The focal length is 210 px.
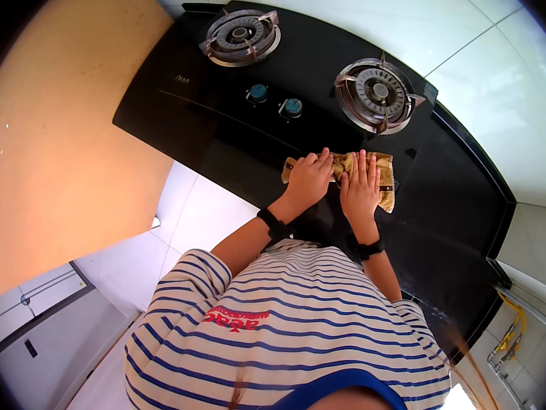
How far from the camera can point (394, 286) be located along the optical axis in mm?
374

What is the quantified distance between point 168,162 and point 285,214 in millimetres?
1054

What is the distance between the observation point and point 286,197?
418 mm

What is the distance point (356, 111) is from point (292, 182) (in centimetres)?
23.9

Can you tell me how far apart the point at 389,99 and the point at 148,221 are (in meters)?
1.555

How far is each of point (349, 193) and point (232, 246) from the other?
0.270m

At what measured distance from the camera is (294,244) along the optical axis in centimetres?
55.0

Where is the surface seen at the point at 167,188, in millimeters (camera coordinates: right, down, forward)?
(-760, -128, 1381)

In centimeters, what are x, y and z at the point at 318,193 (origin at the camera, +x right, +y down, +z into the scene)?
(9.4, -2.4, 42.7)

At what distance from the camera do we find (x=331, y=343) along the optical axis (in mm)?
160

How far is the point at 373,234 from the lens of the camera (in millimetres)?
411

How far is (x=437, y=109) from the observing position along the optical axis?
47.4 centimetres

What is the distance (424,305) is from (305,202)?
0.625 meters

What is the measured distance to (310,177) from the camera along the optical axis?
410 mm

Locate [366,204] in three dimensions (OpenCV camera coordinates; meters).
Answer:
(0.202, -0.003, 0.426)

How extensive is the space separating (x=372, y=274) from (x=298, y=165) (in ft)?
0.920

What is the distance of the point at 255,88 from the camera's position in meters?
0.430

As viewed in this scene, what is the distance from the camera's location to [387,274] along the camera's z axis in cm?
38.1
